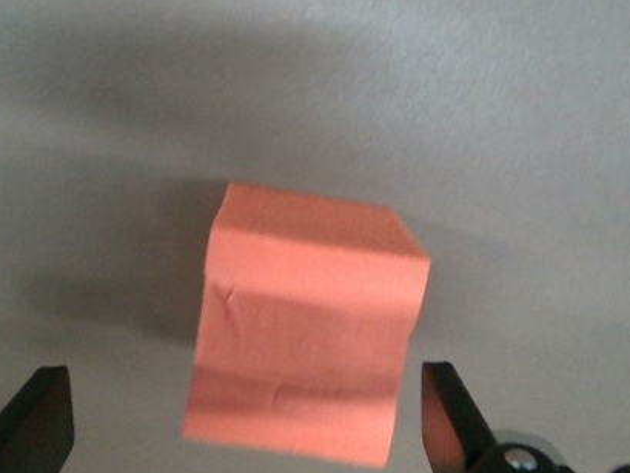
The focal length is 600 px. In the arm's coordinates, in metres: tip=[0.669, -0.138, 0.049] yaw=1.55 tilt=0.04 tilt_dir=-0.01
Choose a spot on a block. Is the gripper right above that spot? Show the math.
Block: at (307, 327)
Where the gripper would land: (248, 376)
Error right in the image ~ 0.017 m
Error up in the image ~ 0.016 m
Image right, in the arm's axes = (cos(yaw), sin(yaw)) = (cos(1.55), sin(1.55)) = (0.021, 1.000)
Image up, in the arm's axes = (-sin(yaw), cos(yaw)) = (-1.000, 0.021)
Move = error right * image right + error up * image up = 0.017 * (0.021, 1.000) + 0.016 * (-1.000, 0.021) = (-0.016, 0.017) m
Target = tip + move = (0.669, -0.138) + (-0.016, 0.017) = (0.653, -0.121) m
Length of the move = sqrt((-0.016)**2 + 0.017**2) = 0.023 m
Lined up (within 0.02 m)? 0.023 >= 0.02, so no
